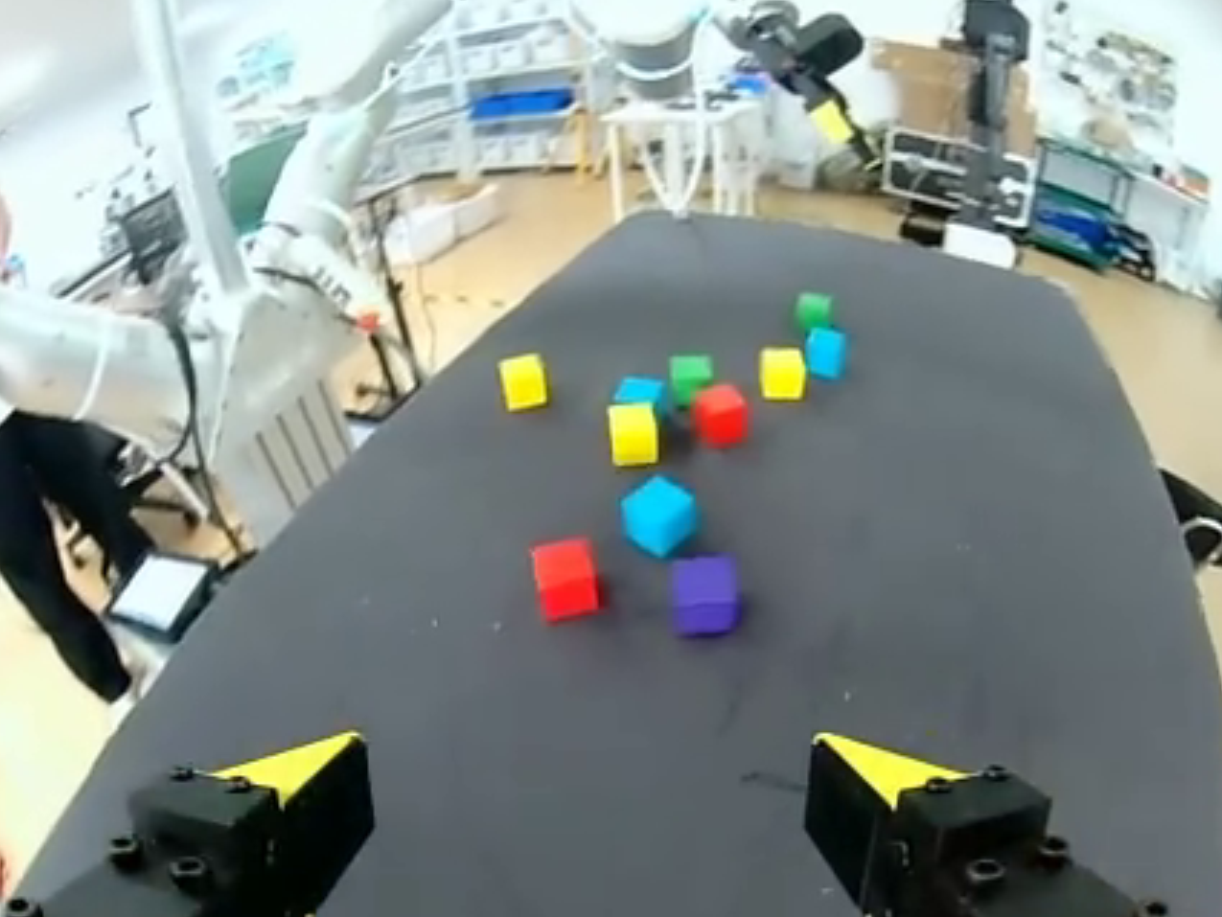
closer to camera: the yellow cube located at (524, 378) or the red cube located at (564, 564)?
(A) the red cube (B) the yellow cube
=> (A) the red cube
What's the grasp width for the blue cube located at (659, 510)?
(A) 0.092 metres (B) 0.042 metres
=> (B) 0.042 metres
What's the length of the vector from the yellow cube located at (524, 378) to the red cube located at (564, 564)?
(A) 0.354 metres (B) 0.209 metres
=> (B) 0.209 metres
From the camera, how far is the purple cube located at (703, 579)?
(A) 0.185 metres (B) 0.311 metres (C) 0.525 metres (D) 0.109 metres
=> (B) 0.311 metres
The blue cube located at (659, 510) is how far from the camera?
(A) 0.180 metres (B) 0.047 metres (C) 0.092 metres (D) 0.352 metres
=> (D) 0.352 metres
